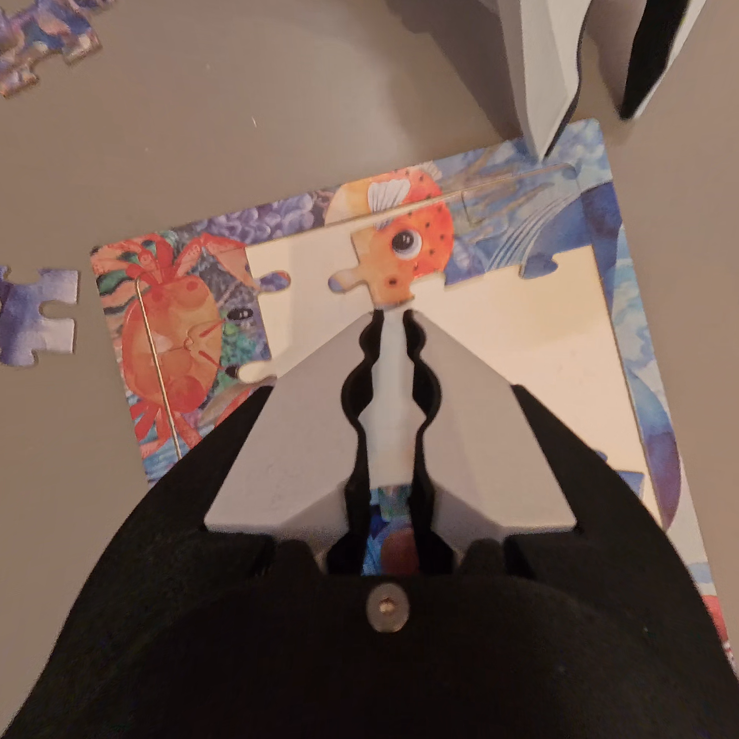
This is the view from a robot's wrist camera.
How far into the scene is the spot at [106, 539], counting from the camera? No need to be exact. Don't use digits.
One hundred sixty-nine millimetres.
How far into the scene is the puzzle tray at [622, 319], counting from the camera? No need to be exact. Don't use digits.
One hundred forty-six millimetres.
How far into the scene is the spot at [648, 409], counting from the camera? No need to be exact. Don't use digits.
One hundred forty-seven millimetres.
